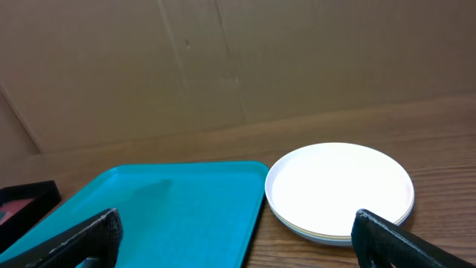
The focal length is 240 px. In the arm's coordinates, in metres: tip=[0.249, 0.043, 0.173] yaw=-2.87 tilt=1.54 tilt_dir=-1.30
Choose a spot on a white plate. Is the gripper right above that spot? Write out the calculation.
White plate: pixel (332, 179)
Spot straight below the gripper: below the image
Offset right in the image: about 0.103 m
Offset up in the image: about 0.220 m
Image right, in the arm's axes = (cos(yaw), sin(yaw)) = (cos(-2.87), sin(-2.87)) = (-0.963, -0.268)
Image up, in the arm's axes = (-sin(yaw), cos(yaw)) = (0.268, -0.963)
Move = offset right * image right + offset up * image up = 0.103 * (-0.963, -0.268) + 0.220 * (0.268, -0.963) = (-0.040, -0.239) m
Target = tip + move = (0.249, 0.043) + (-0.040, -0.239) = (0.209, -0.196) m
Distance to move = sqrt((-0.040)^2 + (-0.239)^2) = 0.242 m
Lined up (within 0.02 m)? 0.242 >= 0.02, so no
